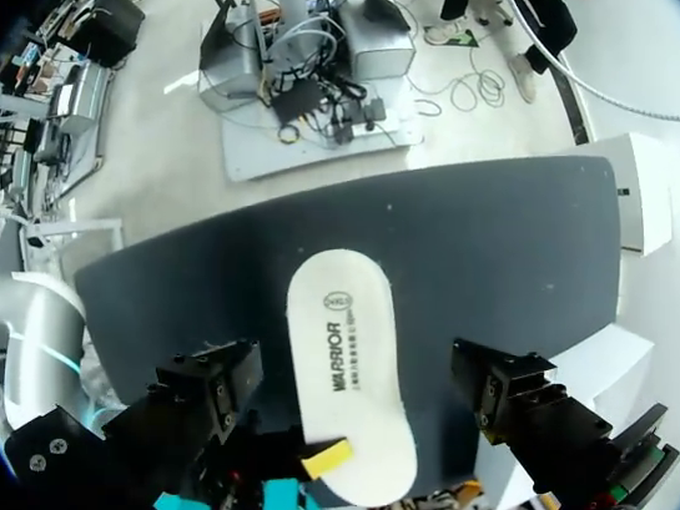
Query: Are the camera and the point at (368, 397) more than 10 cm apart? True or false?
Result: True.
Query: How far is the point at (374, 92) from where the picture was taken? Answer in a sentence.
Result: Seen from the camera, the point at (374, 92) lies at a depth of 89.9 cm.
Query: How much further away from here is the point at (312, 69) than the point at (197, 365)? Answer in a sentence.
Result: From the viewpoint, the point at (312, 69) is farther than the point at (197, 365) by approximately 75.8 cm.
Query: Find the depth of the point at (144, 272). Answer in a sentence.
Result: The camera is separated from the point at (144, 272) by 34.8 cm.
